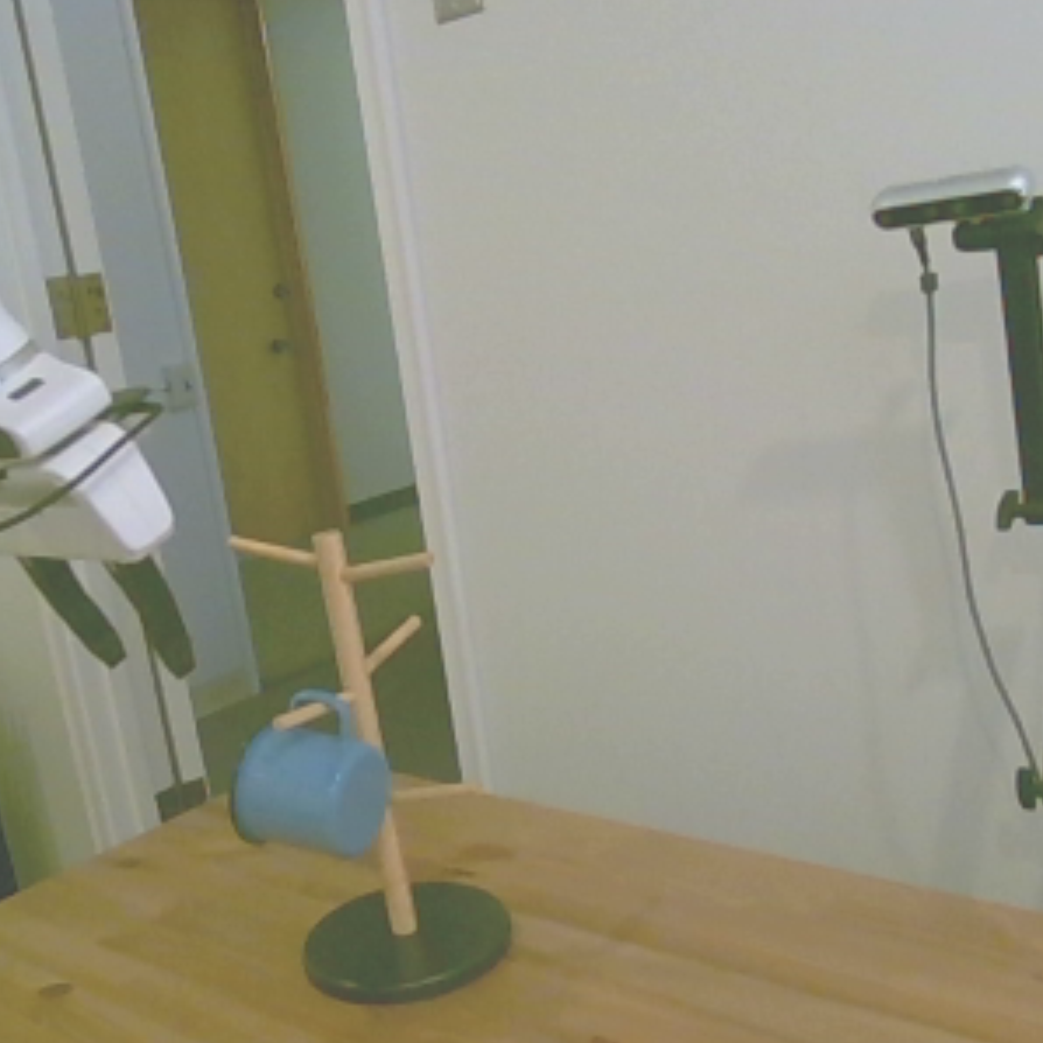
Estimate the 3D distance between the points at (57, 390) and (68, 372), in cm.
2.0
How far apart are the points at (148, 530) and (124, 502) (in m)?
0.022
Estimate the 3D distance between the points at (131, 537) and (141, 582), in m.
0.065
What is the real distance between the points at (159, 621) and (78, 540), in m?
0.074
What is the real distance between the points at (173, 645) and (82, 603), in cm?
8.6
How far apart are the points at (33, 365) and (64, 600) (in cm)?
17.2
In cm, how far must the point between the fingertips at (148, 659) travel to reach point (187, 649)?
4.5
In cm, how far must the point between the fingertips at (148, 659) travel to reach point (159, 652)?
4.9
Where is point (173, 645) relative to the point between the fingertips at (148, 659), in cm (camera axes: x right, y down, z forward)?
2.6, -1.1, -4.0
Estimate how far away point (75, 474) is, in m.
0.768
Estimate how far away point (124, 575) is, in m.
0.835
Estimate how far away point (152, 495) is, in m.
0.798
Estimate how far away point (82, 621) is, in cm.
91.8
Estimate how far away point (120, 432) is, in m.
0.790
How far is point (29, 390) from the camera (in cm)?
78.1
